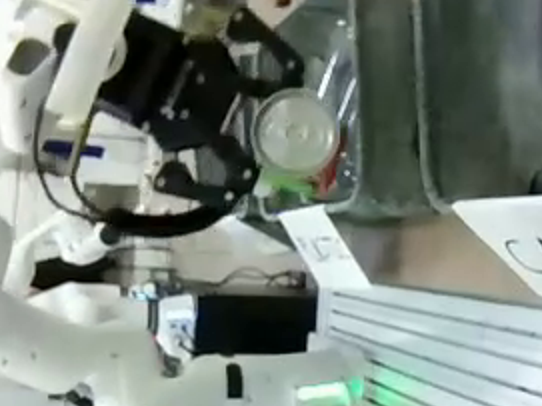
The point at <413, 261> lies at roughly 69 centimeters from the camera.
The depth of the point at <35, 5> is 45 centimeters.
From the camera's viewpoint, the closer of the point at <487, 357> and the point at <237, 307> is the point at <487, 357>.
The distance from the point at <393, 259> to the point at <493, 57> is 27 centimeters.
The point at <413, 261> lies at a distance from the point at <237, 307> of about 148 centimeters.
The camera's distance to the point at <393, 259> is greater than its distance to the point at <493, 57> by 21 centimeters.
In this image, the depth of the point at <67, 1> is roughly 44 centimeters.
